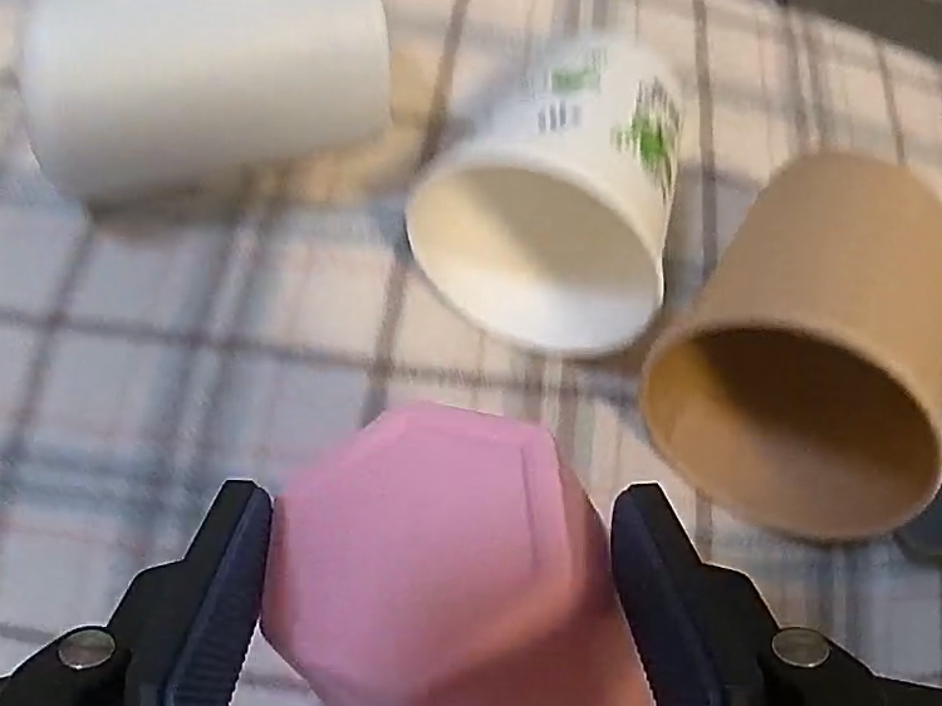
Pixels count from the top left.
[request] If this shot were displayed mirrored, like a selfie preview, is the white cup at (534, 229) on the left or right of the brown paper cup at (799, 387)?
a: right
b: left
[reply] a
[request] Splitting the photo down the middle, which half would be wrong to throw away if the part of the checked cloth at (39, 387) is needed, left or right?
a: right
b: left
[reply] b
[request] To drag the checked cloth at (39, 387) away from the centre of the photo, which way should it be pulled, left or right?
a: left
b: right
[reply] a
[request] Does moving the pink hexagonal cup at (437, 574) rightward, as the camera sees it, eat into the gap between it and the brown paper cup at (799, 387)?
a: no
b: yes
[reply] b
